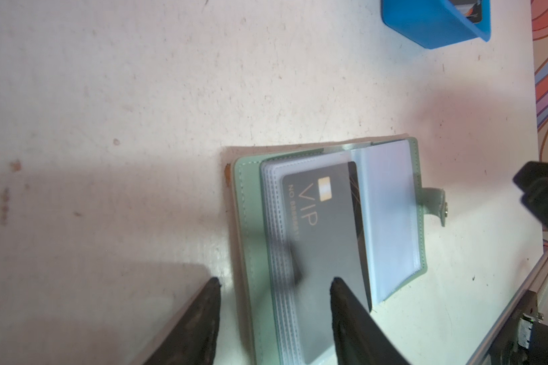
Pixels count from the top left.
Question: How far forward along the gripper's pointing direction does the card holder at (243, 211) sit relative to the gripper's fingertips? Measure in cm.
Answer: 2cm along the approach axis.

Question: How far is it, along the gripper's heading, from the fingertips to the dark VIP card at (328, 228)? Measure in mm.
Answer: Approx. 31mm.

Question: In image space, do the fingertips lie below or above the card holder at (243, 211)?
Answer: The fingertips appear below the card holder at (243, 211) in the image.

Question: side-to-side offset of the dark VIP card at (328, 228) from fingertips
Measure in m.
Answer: That's 0.03m to the right.

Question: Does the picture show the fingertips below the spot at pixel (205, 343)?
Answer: No.

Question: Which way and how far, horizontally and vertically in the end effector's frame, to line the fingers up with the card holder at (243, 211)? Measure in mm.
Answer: Go 13mm to the left and 27mm up.

